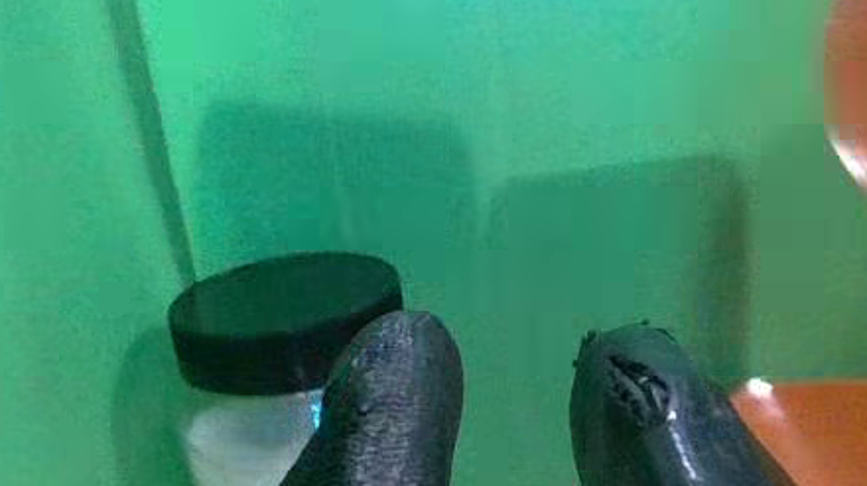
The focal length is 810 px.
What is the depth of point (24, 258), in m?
0.270
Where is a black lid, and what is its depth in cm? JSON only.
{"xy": [272, 339], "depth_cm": 33.5}
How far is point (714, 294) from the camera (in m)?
0.434
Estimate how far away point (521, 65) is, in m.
0.398
